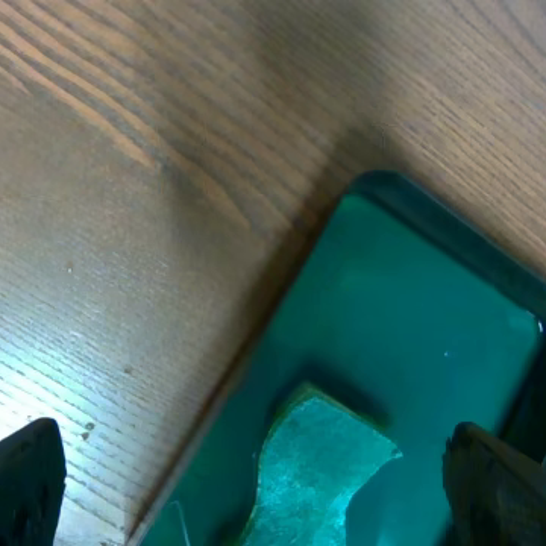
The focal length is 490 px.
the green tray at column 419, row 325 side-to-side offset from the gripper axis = 0.104 meters to the right
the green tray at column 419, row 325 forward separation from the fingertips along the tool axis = 0.194 meters
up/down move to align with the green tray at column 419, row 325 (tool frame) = 0.093 meters down
